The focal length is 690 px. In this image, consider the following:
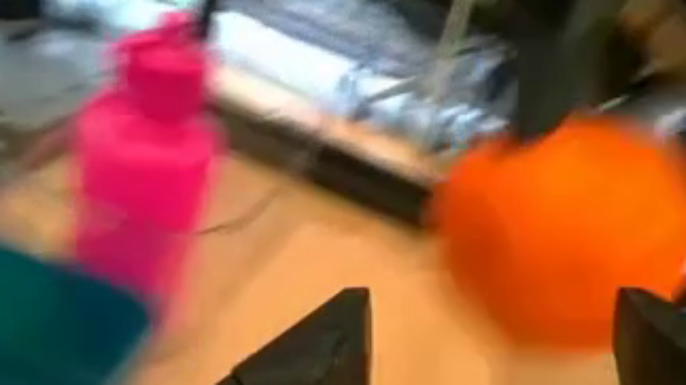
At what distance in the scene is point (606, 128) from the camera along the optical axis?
0.196 meters

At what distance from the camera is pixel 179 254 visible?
0.387m

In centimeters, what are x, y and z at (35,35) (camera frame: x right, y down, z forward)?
(-114.0, -58.8, 271.6)

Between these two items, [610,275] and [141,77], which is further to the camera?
[141,77]

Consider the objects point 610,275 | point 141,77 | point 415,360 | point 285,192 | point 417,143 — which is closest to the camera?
point 610,275

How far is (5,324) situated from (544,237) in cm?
32.3

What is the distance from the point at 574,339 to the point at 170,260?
0.819 feet

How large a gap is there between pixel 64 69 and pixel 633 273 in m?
2.656

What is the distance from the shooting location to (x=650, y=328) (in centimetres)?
8.6

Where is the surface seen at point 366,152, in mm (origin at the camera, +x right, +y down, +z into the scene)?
(26, -41, 710)

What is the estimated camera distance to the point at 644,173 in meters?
0.189

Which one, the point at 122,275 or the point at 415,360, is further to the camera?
the point at 415,360

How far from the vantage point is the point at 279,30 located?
3102mm

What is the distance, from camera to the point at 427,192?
68.3 cm

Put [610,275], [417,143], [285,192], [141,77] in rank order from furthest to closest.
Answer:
[417,143] > [285,192] > [141,77] > [610,275]

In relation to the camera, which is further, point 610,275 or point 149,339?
point 149,339

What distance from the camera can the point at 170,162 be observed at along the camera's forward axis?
1.186 ft

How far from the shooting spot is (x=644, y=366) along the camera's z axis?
3.48 inches

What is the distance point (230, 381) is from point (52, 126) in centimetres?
54.2

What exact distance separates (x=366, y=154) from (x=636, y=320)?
61.6cm

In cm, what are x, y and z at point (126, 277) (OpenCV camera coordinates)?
(-11.4, 4.6, 38.3)

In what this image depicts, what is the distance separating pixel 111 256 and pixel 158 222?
0.033m

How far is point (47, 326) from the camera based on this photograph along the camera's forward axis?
39.1 cm
